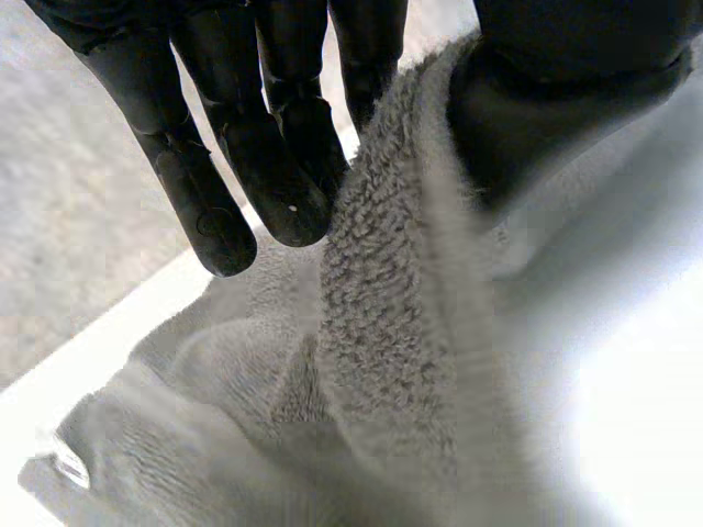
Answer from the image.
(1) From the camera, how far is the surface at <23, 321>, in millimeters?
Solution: 509 mm
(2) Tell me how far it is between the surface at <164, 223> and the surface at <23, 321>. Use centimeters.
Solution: 20.2 cm
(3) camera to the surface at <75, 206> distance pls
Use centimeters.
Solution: 53.2 cm
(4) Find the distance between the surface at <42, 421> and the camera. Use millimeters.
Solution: 426 mm
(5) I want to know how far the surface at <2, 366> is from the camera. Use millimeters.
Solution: 500 mm
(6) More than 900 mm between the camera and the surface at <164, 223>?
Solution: no
